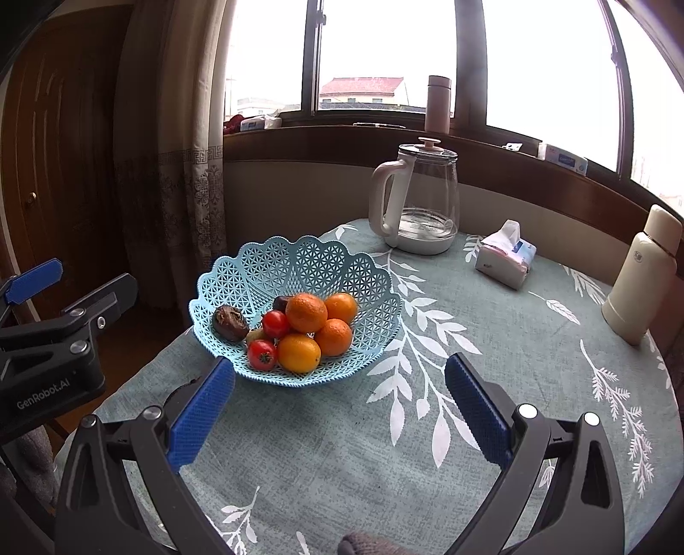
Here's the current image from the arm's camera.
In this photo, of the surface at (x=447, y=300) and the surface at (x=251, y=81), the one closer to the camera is the surface at (x=447, y=300).
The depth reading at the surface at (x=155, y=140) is 0.86 m.
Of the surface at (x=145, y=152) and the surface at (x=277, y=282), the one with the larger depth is the surface at (x=145, y=152).
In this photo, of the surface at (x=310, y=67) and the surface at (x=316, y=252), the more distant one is the surface at (x=310, y=67).
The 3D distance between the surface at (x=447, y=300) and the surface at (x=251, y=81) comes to 1.09 m.
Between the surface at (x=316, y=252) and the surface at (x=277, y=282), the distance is 0.06 m.
